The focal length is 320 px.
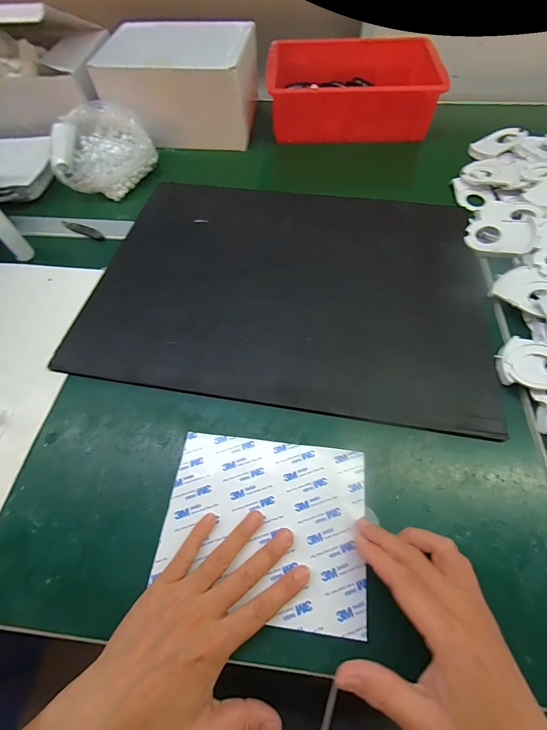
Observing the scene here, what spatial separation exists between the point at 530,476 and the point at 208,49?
0.74 m

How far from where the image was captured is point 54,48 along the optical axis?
53.8 centimetres

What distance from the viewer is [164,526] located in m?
0.28

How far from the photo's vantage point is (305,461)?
0.31 metres

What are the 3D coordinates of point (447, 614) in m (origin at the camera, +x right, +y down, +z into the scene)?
(0.110, 0.158, 0.204)

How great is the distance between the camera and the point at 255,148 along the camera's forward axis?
25.92 inches

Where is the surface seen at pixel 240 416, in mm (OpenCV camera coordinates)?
(-34, 54, 334)

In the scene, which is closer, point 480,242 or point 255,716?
point 255,716

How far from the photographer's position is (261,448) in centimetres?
31.7

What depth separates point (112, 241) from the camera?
48.2 centimetres

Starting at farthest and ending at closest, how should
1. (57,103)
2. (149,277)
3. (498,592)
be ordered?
(57,103) > (149,277) > (498,592)

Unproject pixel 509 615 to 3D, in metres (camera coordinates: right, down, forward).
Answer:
(0.182, 0.193, 0.247)

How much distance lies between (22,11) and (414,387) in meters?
0.72

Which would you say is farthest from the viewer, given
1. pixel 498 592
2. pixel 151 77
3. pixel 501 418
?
pixel 151 77

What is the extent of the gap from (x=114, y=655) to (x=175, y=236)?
0.45 metres

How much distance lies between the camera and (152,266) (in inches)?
17.05

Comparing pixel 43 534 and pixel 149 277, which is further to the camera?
pixel 149 277

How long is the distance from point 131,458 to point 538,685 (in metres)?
0.36

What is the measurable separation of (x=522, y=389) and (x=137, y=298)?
0.45m

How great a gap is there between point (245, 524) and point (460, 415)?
234mm

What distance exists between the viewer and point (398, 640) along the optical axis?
0.24 m

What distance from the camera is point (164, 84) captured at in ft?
1.66

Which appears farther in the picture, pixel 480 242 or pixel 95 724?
pixel 480 242
